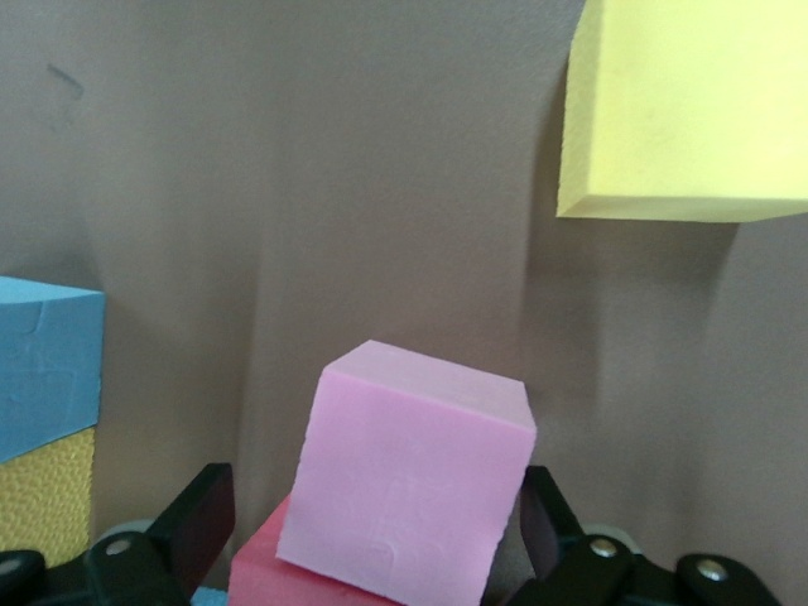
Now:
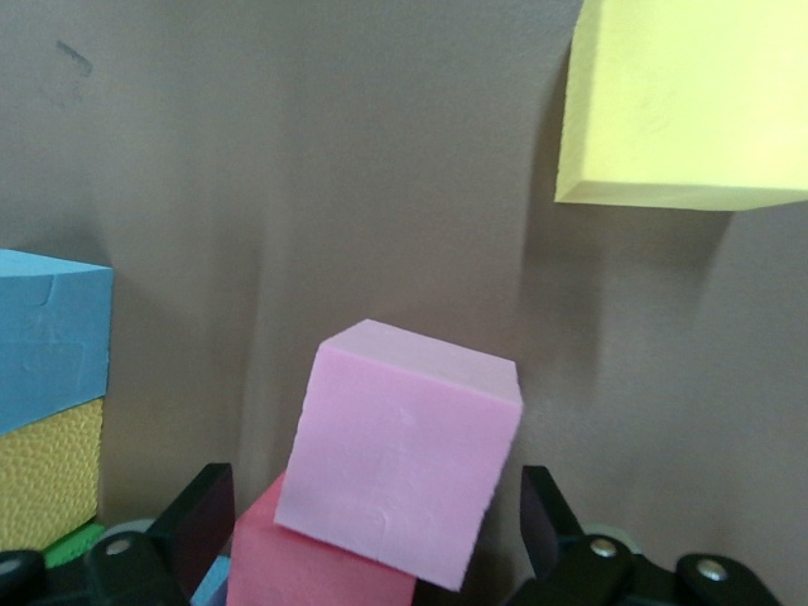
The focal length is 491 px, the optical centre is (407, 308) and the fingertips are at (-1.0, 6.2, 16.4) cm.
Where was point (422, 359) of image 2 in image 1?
[427, 382]
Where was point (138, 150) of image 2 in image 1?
[129, 173]
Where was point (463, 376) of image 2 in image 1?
[473, 400]
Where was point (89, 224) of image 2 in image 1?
[80, 248]
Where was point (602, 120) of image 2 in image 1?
[606, 132]
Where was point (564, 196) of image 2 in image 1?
[567, 211]
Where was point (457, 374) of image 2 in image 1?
[464, 397]
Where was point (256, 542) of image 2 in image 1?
[256, 579]
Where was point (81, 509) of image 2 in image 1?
[71, 544]
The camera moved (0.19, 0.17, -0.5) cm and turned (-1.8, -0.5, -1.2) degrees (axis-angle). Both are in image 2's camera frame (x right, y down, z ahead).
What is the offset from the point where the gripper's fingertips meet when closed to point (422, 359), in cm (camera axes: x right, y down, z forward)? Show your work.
Same point in image 1: (427, 382)
Lens distortion: small
With the camera's turn undone = (427, 382) rotated by (1.8, 0.5, 1.2) degrees = (430, 367)
Parallax in x = 430 - 422 = 8 px, too small to triangulate
Depth by eye: about 15.4 cm
Right of the camera = (x - centre x) * depth / focal length = (422 - 407) * 15.4 / 491 = 0.5 cm
Down from the camera = (y - centre y) * depth / focal length = (359 - 308) * 15.4 / 491 = 1.6 cm
From the fingertips = (right, down, depth) - fingertips = (0.5, 1.6, 15.4) - (-1.0, 6.2, 16.4) = (1.5, -4.6, -1.0) cm
Would closing now pinch that exact spot? no
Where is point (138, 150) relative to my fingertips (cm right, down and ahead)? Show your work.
Same point in image 1: (129, 173)
Lens distortion: small
With the camera's turn undone = (129, 173) rotated by (1.8, 0.5, 1.2) degrees = (135, 151)
Parallax in x = 135 - 138 = -3 px, too small to triangulate
Depth by eye: about 20.9 cm
Right of the camera: about -11.6 cm
Down from the camera: about -6.8 cm
From the fingertips = (right, down, depth) - fingertips = (-11.6, -6.8, 20.9) - (-1.0, 6.2, 16.4) = (-10.6, -13.0, 4.5) cm
Would closing now pinch that exact spot? no
